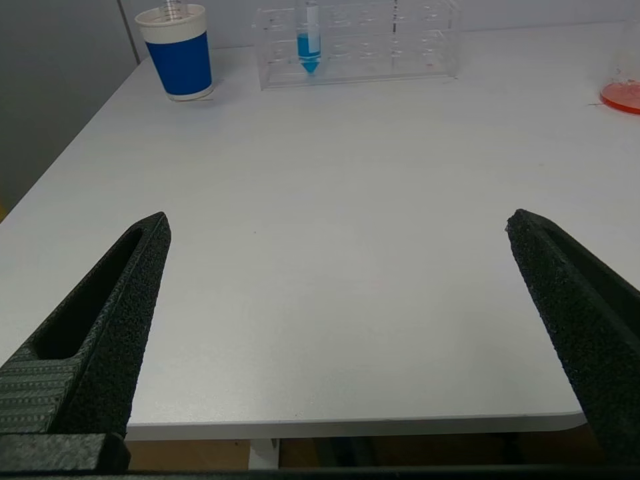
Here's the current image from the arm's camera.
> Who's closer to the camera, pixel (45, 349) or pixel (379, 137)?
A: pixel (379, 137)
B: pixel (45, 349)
B: pixel (45, 349)
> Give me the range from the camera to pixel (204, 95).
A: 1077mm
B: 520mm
B: 520mm
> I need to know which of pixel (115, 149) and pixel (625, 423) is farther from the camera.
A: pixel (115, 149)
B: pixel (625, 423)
A: pixel (115, 149)
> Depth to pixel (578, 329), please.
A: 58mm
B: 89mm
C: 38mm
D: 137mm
B: 89mm
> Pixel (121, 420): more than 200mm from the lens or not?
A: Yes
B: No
B: No
